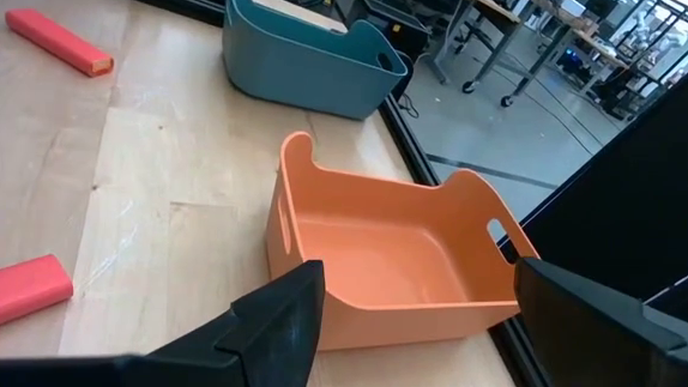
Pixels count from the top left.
Please report the distance between the lens and the red block at (35, 286).
0.189 metres

What move in the plane at right angles to the fingers makes the tool tip face the red block at (35, 286) head-on?
Left by 0.183 metres, down by 0.048 metres

Along the gripper's pointing direction, how far is the fingertip plane from the orange bin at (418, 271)?
0.211 metres

Verify: TCP axis passes within 0.05 metres of the orange bin.
No

